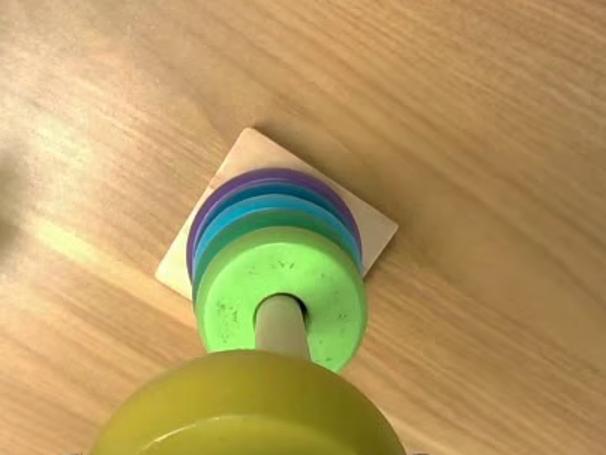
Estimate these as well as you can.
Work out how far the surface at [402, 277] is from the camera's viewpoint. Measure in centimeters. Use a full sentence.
The surface at [402, 277] has a depth from the camera of 30.0 centimetres.

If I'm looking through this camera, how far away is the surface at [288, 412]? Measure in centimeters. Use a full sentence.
From where the picture was taken, the surface at [288, 412] is about 7.6 centimetres away.

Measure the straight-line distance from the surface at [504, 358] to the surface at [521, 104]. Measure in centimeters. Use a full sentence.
Measured point to point, the surface at [504, 358] and the surface at [521, 104] are 12.8 centimetres apart.

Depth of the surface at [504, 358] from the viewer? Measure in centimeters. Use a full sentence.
The surface at [504, 358] sits 31.0 centimetres from the camera.

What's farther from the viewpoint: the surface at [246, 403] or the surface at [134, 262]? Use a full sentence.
Of the surface at [246, 403] and the surface at [134, 262], the camera is farther from the surface at [134, 262].

